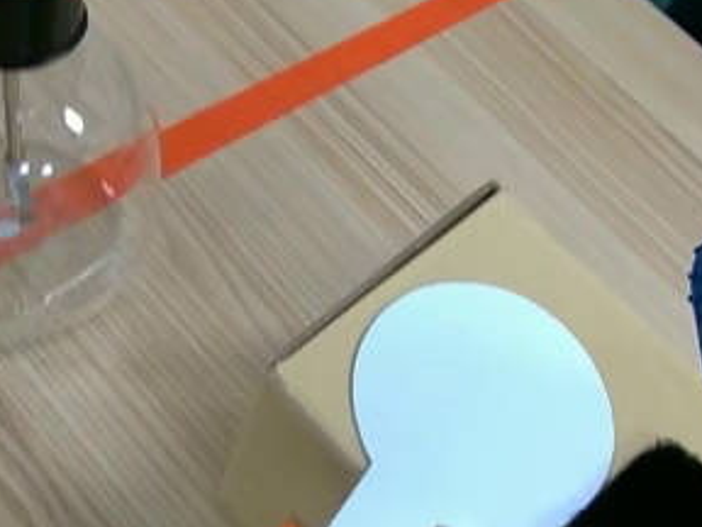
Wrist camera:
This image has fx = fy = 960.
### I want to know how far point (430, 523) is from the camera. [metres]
0.227

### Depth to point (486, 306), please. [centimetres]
26.0

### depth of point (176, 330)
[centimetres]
35.3

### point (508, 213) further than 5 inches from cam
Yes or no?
Yes

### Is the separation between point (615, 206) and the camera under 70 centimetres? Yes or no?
Yes

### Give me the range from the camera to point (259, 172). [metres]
0.398

